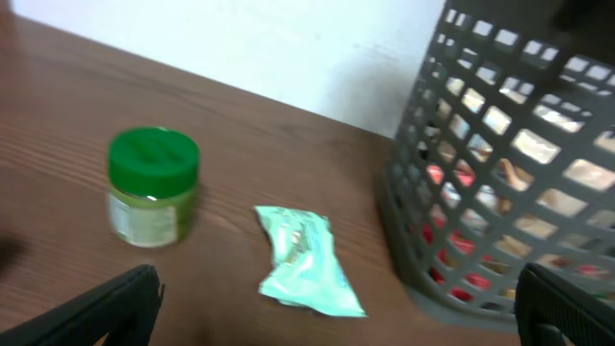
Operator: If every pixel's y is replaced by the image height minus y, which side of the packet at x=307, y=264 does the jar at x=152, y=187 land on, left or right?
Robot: left
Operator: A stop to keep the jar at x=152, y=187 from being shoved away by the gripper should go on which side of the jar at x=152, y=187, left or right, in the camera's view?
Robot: left
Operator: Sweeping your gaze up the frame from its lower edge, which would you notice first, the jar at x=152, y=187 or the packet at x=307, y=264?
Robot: the packet
